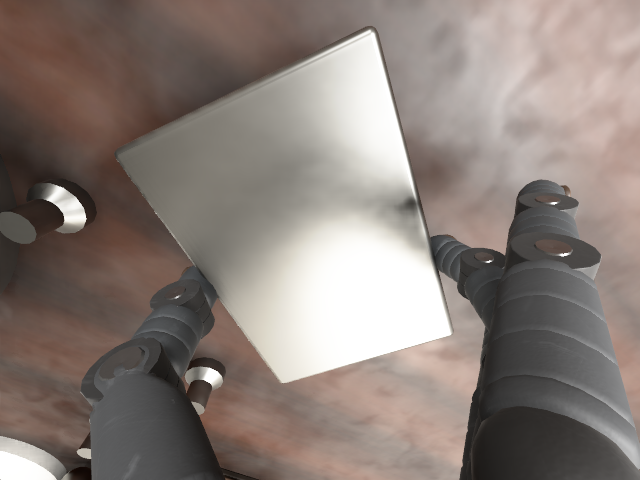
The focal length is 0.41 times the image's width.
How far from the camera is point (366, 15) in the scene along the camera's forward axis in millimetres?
114

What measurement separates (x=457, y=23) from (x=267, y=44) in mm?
79

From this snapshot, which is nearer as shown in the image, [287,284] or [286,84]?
[286,84]

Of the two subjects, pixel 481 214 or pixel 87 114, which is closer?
pixel 87 114

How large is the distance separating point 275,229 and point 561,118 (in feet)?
0.47

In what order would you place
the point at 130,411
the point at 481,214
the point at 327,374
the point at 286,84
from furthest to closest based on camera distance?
the point at 327,374, the point at 481,214, the point at 286,84, the point at 130,411

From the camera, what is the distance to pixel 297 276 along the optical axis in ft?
0.41

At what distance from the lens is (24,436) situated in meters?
0.26

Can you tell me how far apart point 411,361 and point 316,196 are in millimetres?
169

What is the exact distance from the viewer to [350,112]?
9.4 cm

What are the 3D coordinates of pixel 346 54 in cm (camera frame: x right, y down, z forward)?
(0.8, -5.8, 8.7)

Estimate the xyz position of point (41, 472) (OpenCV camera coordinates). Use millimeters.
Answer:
(-264, 220, 265)

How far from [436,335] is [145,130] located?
0.573ft

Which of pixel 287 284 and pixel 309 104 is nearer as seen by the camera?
pixel 309 104

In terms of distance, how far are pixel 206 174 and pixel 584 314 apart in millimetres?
110

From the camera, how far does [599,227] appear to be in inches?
6.35

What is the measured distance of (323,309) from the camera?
13.4cm

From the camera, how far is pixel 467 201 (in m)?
0.15

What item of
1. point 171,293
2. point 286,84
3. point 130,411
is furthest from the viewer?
point 171,293

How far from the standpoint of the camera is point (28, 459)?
25.7 cm

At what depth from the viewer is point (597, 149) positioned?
5.53 inches

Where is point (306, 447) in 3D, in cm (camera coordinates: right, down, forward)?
(-1.3, 20.1, 27.2)

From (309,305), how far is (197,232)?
0.194 ft
